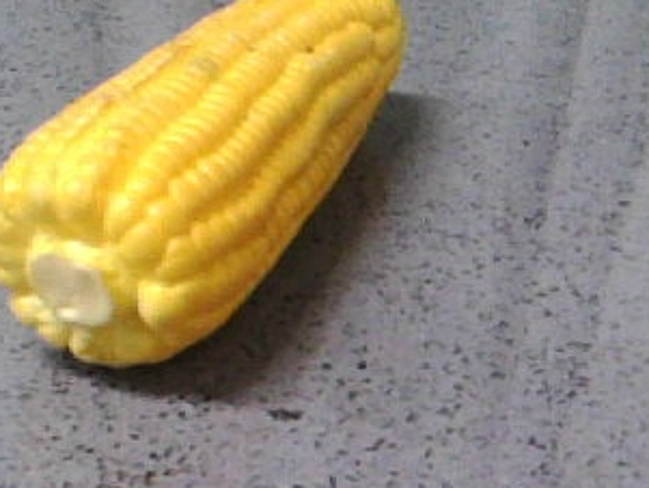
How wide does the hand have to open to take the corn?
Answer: 2.0 inches
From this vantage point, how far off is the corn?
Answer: 7.2 inches
